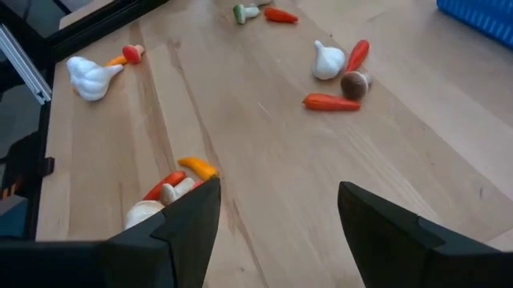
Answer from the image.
**Question:** Looking at the gripper, is the orange carrot seen at x=319, y=101 off to its left or its right?
Options: right | left
**Answer:** right

**Question:** Exercise: find the lateral displacement from the fingertips to the mushroom seen at x=171, y=193.
Options: 0.091 m to the left | 0.091 m to the right
**Answer:** 0.091 m to the left

**Question:** Depth reading at the orange carrot seen at x=319, y=101?
Options: 1.045 m | 0.263 m | 0.132 m | 0.524 m
**Answer:** 0.263 m

**Question:** Is the garlic bulb seen at x=90, y=75 found on the right side of the jaws from the camera's view?
Options: Yes | No
**Answer:** No

**Question:** How deep is the garlic bulb seen at x=90, y=75 relative to the fingertips, in the gripper's pointing direction?
Options: 0.280 m | 0.745 m | 0.457 m | 0.172 m
**Answer:** 0.280 m

**Question:** How far must the jaws travel forward to reach the level of the mushroom seen at x=171, y=193?
Options: 0.026 m | 0.118 m | 0.252 m | 0.055 m
**Answer:** 0.118 m

**Question:** In the wrist image, what vertical offset does the garlic bulb seen at x=90, y=75 have from the end effector's pointing axis in meters?
**Answer:** 0.019 m up

